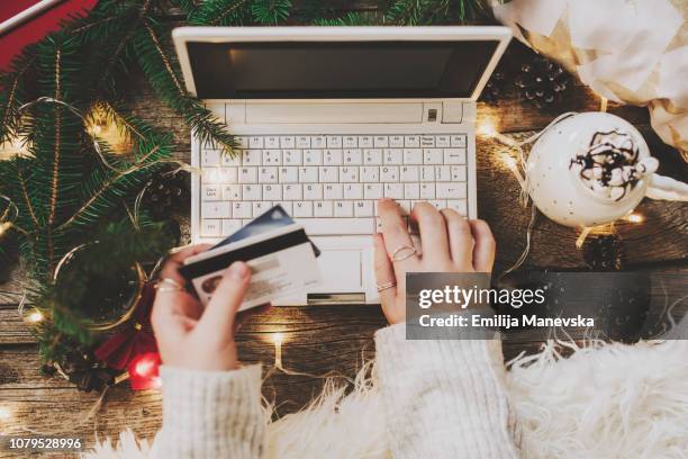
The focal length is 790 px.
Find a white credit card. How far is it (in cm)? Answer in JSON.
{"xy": [265, 263], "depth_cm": 50.4}
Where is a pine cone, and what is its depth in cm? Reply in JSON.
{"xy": [542, 81], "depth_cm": 63.8}
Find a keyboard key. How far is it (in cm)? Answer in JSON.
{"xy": [337, 226], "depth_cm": 59.9}
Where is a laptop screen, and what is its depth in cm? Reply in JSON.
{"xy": [337, 70], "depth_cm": 57.8}
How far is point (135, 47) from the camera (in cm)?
61.2
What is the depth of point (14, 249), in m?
0.630
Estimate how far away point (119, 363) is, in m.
0.589
